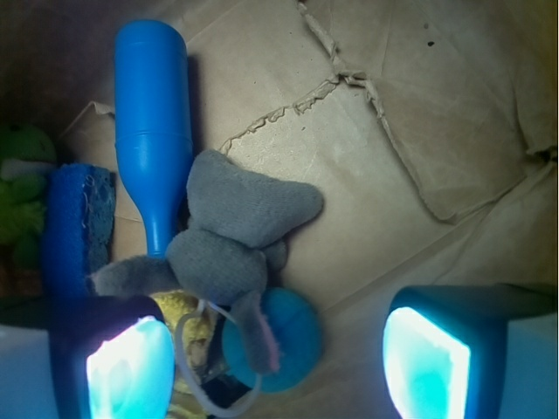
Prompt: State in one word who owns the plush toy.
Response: Unknown

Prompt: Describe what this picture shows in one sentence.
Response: A gripper's two glowing fingertips reach over crumpled brown paper holding a gray plush toy, a blue bottle-shaped object, a round blue object and a few other items.

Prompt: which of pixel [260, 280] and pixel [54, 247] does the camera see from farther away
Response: pixel [54, 247]

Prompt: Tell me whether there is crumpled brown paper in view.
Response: Yes, there is.

